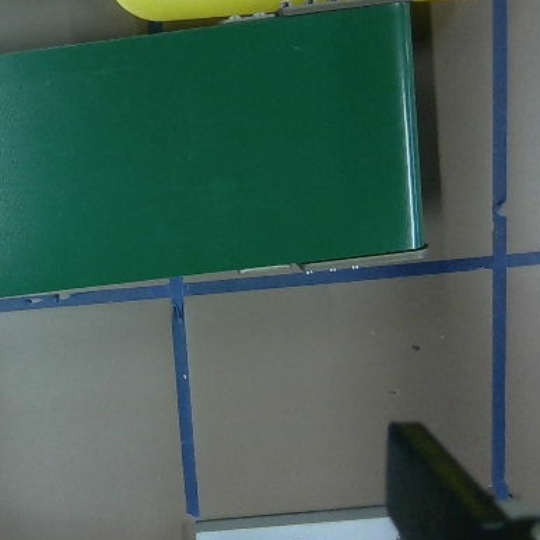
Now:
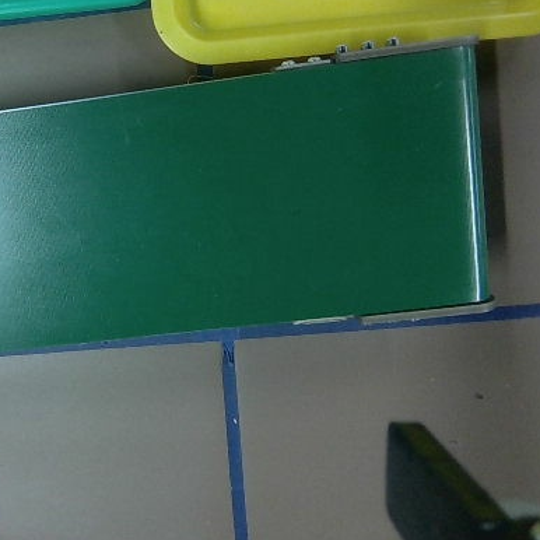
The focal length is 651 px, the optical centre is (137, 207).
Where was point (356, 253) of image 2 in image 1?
[299, 202]
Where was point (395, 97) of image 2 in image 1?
[335, 50]
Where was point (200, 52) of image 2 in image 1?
[150, 9]
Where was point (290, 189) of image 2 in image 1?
[236, 139]
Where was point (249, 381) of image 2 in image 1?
[198, 336]
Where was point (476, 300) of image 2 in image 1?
[411, 247]
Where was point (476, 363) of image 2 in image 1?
[413, 315]
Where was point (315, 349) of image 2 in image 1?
[262, 303]
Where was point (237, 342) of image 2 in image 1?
[186, 298]
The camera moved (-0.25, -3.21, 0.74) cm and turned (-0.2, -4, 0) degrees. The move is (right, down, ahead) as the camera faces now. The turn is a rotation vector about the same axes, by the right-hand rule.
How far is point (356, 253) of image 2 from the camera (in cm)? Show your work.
Same point in image 1: (299, 202)
Lens distortion: small
With the camera's turn undone = (299, 202) rotated by (0.2, 4, 0) degrees = (348, 200)
Shift in y = 200 - 253 = -53 px
Pixels from centre = 200 - 207 = -7 px
Depth = (focal length * move down - pixels from centre * move ahead) / shift = (651 * (-3.21) - (-7) * 0.74) / (-53) = (-2089.71 - (-5.18)) / (-53) = -2084.53 / (-53) = 39.3 cm
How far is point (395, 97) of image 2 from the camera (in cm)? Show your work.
Same point in image 1: (335, 50)
Lens distortion: small
With the camera's turn undone = (335, 50) rotated by (0.2, 4, 0) degrees = (386, 44)
Shift in y = 44 - 97 = -53 px
Pixels from centre = 44 - 207 = -163 px
Depth = (focal length * move down - pixels from centre * move ahead) / shift = (651 * (-3.21) - (-163) * 0.74) / (-53) = (-2089.71 - (-120.62)) / (-53) = -1969.09 / (-53) = 37.2 cm
